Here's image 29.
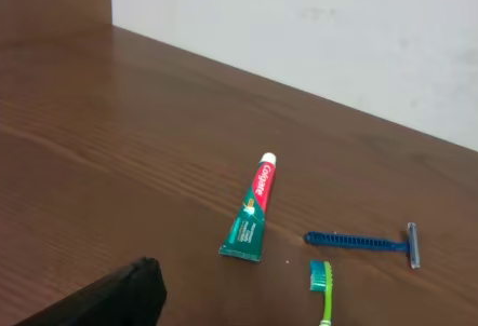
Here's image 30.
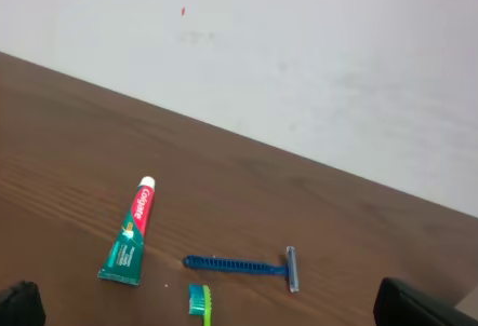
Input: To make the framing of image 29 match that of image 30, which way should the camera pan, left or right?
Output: right
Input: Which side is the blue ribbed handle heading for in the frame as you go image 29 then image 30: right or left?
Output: left
